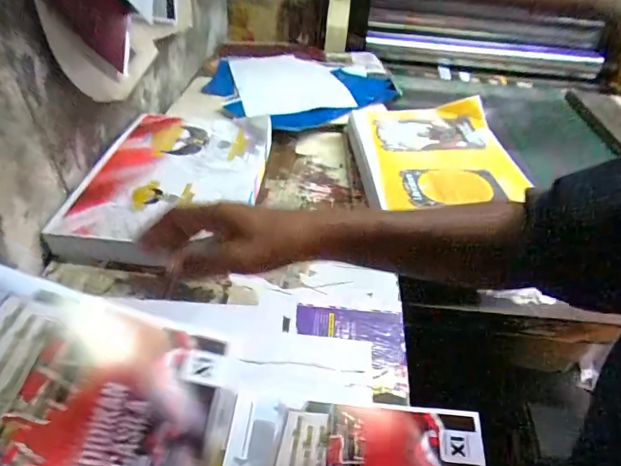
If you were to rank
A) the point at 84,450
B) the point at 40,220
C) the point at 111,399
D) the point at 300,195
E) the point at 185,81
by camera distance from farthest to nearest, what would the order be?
1. the point at 185,81
2. the point at 300,195
3. the point at 40,220
4. the point at 111,399
5. the point at 84,450

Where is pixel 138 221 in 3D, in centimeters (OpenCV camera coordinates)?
(-30.6, -2.0, 72.4)

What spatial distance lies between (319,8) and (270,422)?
1593mm

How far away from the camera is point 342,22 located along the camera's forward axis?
1672mm

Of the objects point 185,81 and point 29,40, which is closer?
point 29,40

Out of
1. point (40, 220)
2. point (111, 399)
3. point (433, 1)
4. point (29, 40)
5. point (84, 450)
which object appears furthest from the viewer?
point (433, 1)

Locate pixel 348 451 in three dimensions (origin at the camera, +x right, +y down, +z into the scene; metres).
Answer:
(0.047, 0.276, 0.511)

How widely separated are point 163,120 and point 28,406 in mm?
734

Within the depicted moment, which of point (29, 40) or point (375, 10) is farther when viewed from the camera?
point (375, 10)

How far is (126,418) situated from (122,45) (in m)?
0.717

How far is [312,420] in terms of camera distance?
53.5 centimetres

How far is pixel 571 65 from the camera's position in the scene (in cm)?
188.6

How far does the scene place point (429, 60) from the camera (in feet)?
6.608

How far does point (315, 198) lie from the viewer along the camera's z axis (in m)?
0.908

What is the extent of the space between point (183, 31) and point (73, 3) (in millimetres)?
561

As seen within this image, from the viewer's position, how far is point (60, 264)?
69.6 cm

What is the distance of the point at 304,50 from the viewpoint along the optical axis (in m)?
2.124

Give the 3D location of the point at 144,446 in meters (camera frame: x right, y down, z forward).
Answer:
(-0.168, 0.216, 0.411)

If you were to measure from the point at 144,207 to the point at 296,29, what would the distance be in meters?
1.460

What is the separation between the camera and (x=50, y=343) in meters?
0.427

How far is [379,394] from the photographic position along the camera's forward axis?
0.574m

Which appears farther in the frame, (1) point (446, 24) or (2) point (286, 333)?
(1) point (446, 24)

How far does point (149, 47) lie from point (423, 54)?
4.887 feet
